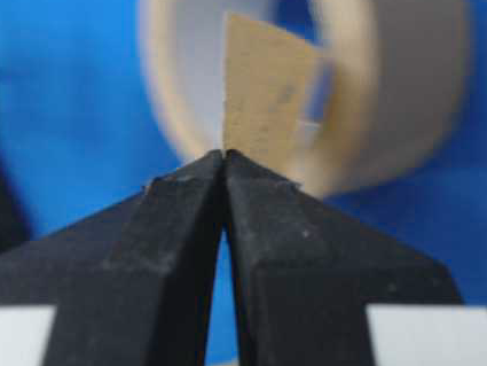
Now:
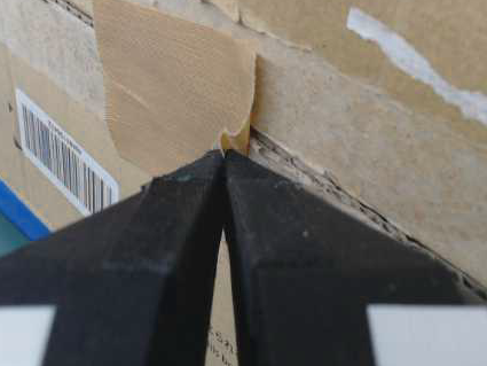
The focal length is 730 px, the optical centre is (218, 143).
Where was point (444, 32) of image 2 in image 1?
out of view
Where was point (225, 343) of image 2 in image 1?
out of view
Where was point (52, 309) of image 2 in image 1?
on the gripper
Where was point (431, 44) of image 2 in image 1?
out of view
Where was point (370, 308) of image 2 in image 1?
on the gripper
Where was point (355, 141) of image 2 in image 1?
out of view
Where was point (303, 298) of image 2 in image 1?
on the gripper
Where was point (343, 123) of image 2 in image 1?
out of view
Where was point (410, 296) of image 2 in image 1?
on the gripper
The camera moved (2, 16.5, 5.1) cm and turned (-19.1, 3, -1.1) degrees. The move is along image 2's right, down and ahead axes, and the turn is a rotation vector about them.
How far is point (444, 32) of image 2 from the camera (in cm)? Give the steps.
Match in image 1: out of view, so can't triangulate
Depth: about 10.8 cm
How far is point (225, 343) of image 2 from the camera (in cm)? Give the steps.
Match in image 1: out of view, so can't triangulate
Depth: about 19.1 cm
